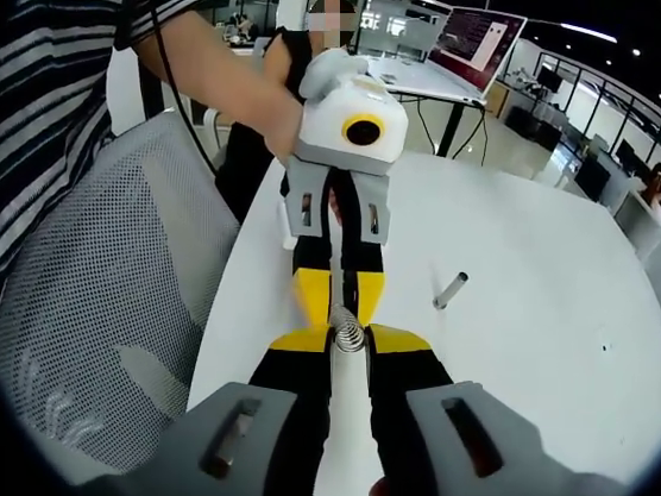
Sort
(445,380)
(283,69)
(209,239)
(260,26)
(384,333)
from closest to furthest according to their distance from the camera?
1. (445,380)
2. (384,333)
3. (209,239)
4. (283,69)
5. (260,26)

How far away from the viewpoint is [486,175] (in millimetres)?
546

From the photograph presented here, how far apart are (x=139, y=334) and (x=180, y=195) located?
14.5cm

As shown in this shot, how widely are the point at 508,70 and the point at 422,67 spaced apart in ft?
16.83

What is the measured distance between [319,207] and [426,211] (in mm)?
283

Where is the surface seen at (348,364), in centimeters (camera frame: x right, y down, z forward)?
(1.7, 11.2, 22.3)

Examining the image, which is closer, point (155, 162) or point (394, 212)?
point (155, 162)

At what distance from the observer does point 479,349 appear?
23.9cm

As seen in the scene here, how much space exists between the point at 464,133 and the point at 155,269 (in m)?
3.29

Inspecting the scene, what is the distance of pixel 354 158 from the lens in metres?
0.18

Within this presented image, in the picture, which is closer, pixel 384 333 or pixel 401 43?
pixel 384 333

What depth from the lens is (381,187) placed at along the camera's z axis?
0.640 ft

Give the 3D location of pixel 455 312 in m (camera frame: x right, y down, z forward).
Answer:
(0.151, 0.081, 0.274)

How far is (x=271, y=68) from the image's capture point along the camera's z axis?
2.586 ft

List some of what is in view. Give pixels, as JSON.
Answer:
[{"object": "mesh chair", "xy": [106, 346]}]

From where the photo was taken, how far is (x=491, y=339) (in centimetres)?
24.8

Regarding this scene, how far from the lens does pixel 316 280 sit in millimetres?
165

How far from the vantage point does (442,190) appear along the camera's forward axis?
0.46 meters
